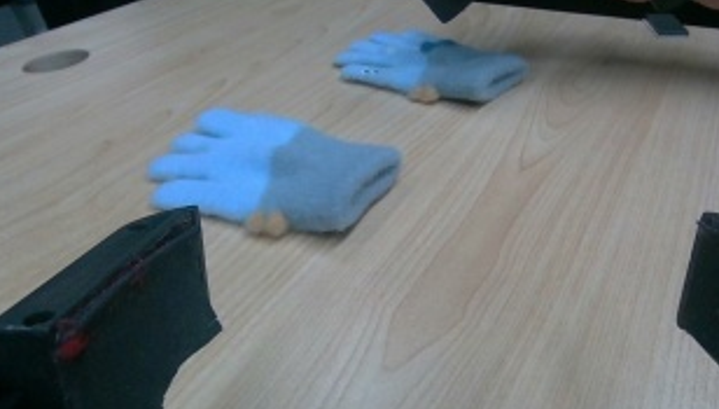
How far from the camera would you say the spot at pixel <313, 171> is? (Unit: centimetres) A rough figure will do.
23 cm
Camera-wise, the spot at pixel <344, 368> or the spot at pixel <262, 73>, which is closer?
the spot at pixel <344, 368>
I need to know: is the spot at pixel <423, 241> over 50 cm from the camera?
no
